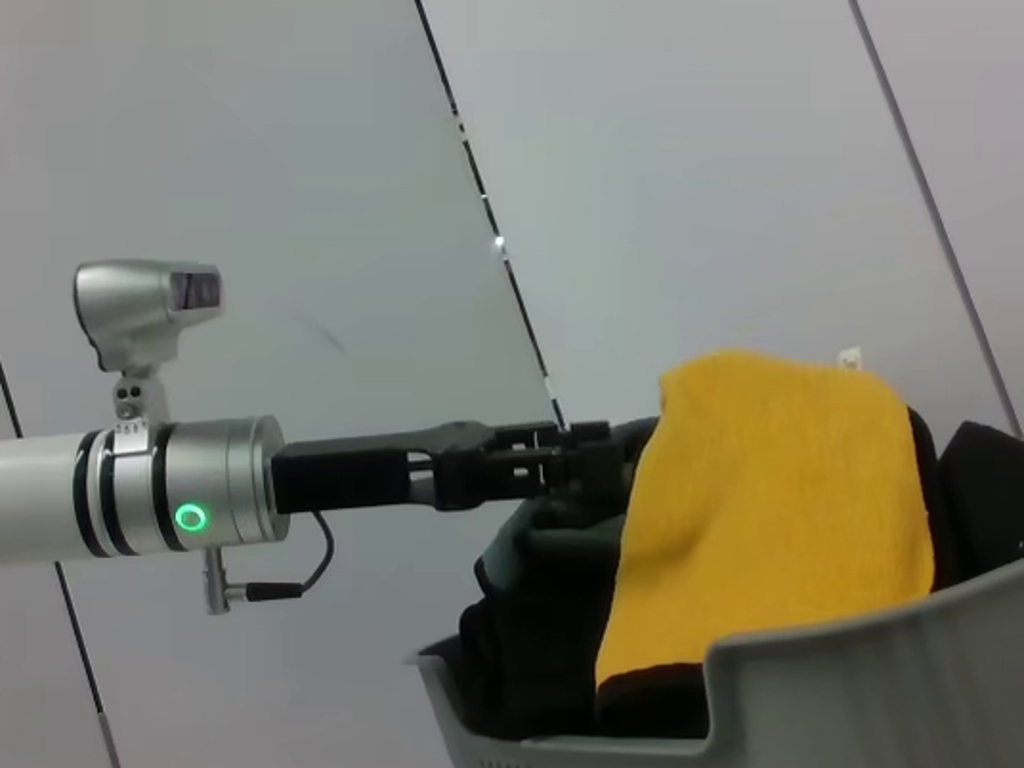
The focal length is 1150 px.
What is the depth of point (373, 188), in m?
0.905
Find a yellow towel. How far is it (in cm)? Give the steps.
Location: (780, 509)
Edge pixels: (625, 527), (916, 463)
Size in pixels = sqrt((916 - 625)^2 + (527 - 463)^2) = 298 px
Real size: about 11.8 cm
Distance from the camera = focal length * real size / size in pixels = 1150 * 11.8 / 298 = 45.5 cm
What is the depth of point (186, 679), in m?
0.790
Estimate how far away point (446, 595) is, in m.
0.861
